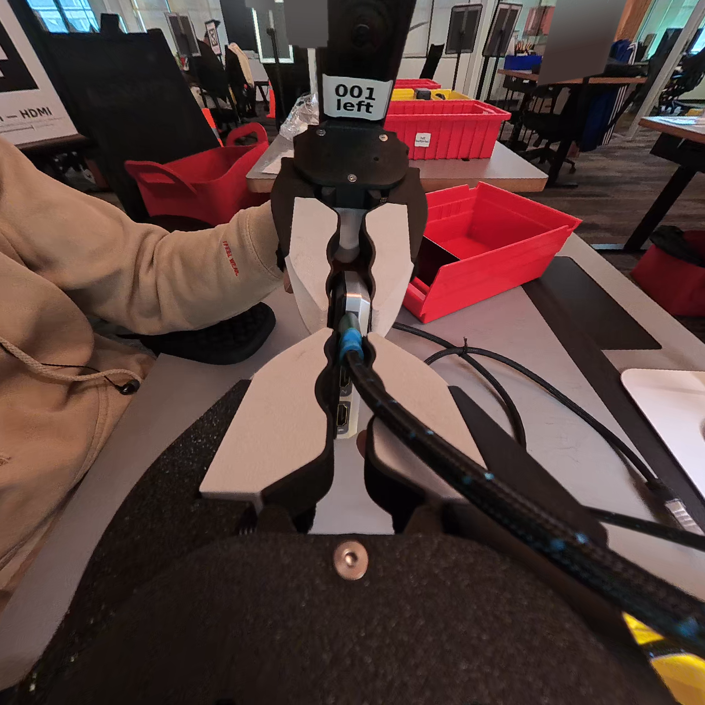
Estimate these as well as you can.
Compare the depth of pixel (171, 129) and pixel (682, 387); which is closer to the camera?
(a) pixel (682, 387) (b) pixel (171, 129)
Answer:
(a) pixel (682, 387)
Which lies at the greater depth: pixel (21, 582) or pixel (367, 596)?
(a) pixel (367, 596) (b) pixel (21, 582)
Answer:
(b) pixel (21, 582)
I'd like to know which is nearer the camera: pixel (85, 90) or pixel (275, 187).
(a) pixel (275, 187) (b) pixel (85, 90)
Answer:
(a) pixel (275, 187)
